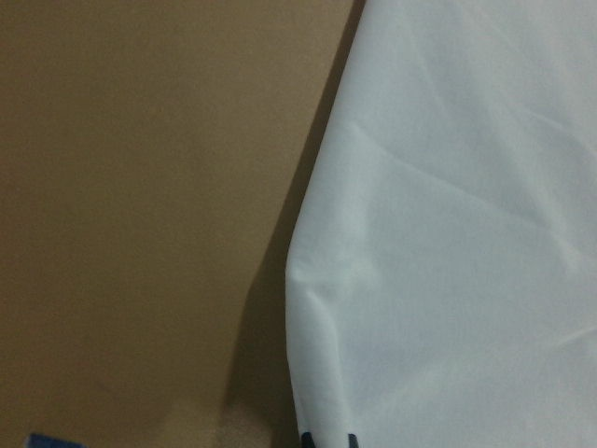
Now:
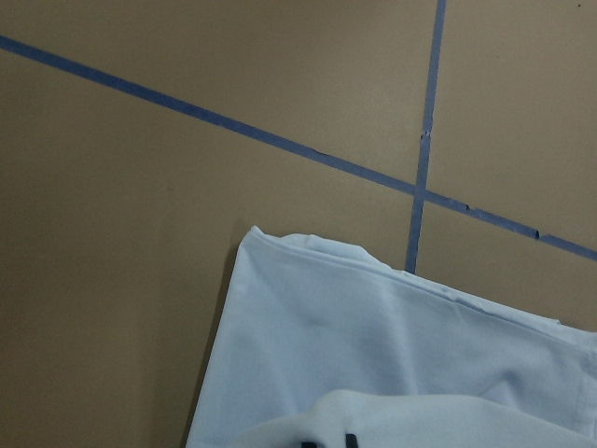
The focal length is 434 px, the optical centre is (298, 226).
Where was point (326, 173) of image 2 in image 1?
out of view
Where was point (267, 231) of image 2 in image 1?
out of view
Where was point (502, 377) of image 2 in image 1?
out of view
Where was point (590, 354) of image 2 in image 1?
out of view
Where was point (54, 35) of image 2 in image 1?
out of view
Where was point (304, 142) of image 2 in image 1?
out of view
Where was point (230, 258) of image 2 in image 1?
out of view
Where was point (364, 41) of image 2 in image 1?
out of view
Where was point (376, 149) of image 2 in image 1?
out of view
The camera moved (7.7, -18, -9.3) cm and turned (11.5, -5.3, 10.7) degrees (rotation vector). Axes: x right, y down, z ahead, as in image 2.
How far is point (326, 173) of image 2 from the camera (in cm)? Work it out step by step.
Same point in image 1: out of view, so can't triangulate
Estimated depth ≈ 35.9 cm
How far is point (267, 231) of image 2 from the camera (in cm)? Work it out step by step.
Same point in image 1: out of view, so can't triangulate
Estimated depth ≈ 32.8 cm
